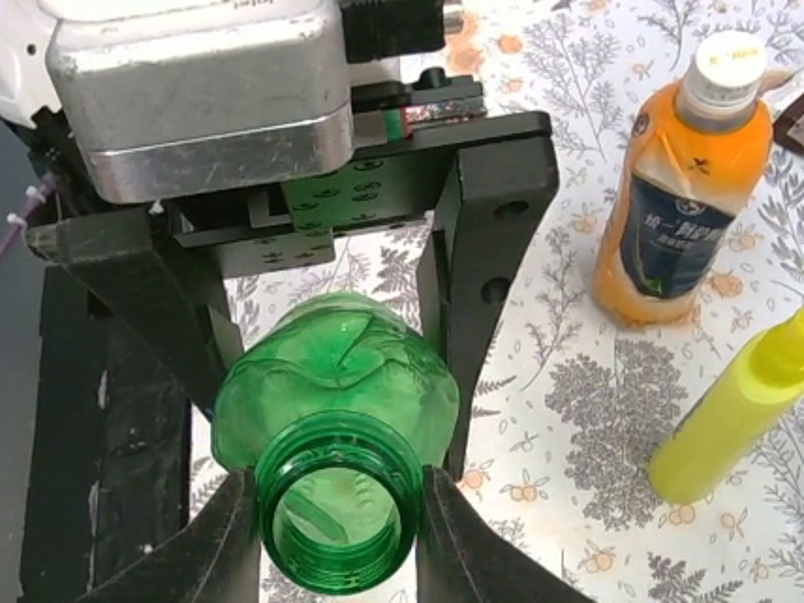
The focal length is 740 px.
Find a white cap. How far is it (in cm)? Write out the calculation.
Position in the image: (720, 83)
Endpoints: (693, 61), (757, 84)
Apparent size = sqrt((757 - 693)^2 + (84 - 61)^2) = 68 px
Actual size ≈ 2.8 cm
Depth = focal length * actual size / apparent size = 740 * 2.8 / 68 = 30.5 cm
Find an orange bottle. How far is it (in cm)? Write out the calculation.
Position in the image: (703, 130)
Endpoints: (625, 157), (748, 198)
Apparent size = sqrt((748 - 625)^2 + (198 - 157)^2) = 130 px
Actual size ≈ 6.2 cm
Depth = focal length * actual size / apparent size = 740 * 6.2 / 130 = 35.3 cm
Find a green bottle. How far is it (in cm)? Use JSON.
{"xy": [340, 523], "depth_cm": 14.0}
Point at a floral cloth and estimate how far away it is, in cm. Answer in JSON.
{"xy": [583, 21], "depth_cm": 61.2}
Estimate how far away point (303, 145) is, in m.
0.112
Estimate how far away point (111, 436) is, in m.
0.547
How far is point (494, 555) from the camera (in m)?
0.097
